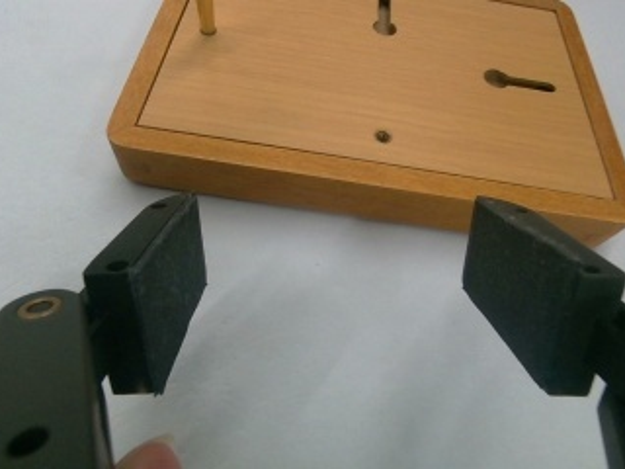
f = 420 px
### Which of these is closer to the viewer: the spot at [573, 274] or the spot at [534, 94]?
the spot at [573, 274]

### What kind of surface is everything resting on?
It is a plain, smooth surface in a pale whitish-grey colour.

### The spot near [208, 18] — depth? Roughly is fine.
15 cm

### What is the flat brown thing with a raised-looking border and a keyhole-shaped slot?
A wooden board

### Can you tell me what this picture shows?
Two dark gripper jaws are open in front of a wooden board with holes and slots in it, with a fingertip peeking in at the bottom edge.

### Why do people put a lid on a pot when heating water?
A lid keeps the heat and steam in, so the water boils sooner.

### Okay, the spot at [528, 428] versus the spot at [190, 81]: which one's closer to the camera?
the spot at [528, 428]

